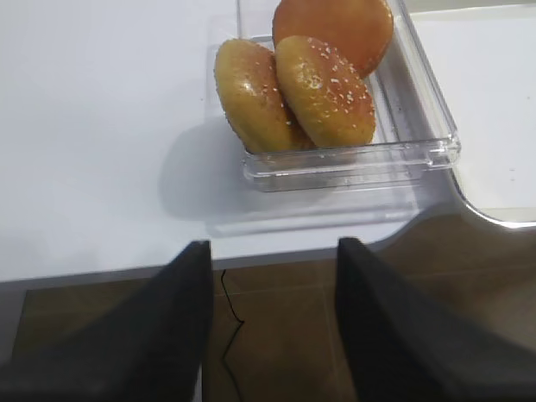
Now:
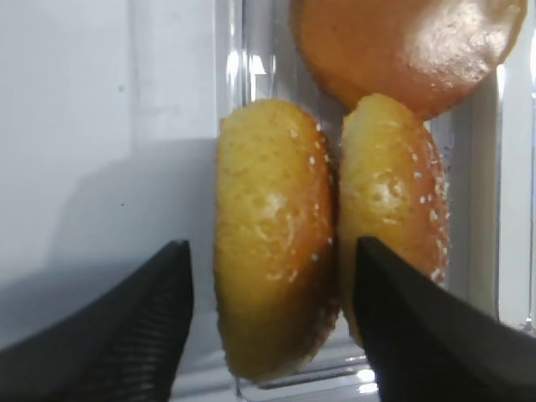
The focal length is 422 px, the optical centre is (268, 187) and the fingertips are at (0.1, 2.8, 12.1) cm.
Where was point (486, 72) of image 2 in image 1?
[382, 33]
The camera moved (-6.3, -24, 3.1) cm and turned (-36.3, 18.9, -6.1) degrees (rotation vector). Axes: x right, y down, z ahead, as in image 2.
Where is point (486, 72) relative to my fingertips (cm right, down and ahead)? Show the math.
Same point in image 1: (382, 33)
Lens distortion: small
Without the rotation = (382, 33) rotated by (36.3, -18.9, 6.1) degrees = (306, -399)
Parallax in y = -399 - 72 = -471 px
Pixels from centre = -399 - 187 = -586 px
Depth = (focal length * move down - pixels from centre * move ahead) / parallax = (422 * (-24) - (-586) * 3.1) / (-471) = (-10128 - (-1816.6)) / (-471) = -8311.4 / (-471) = 17.6 cm
Right of the camera = (x - centre x) * depth / focal length = (486 - 268) * 17.6 / 422 = 9.1 cm
Down from the camera = (y - centre y) * depth / focal length = (72 - 187) * 17.6 / 422 = -4.8 cm
Offset = (right, down, depth) - fingertips = (9.1, -4.8, 17.6) - (0.1, 2.8, 12.1) = (9.0, -7.6, 5.5) cm
Between the fingers? no
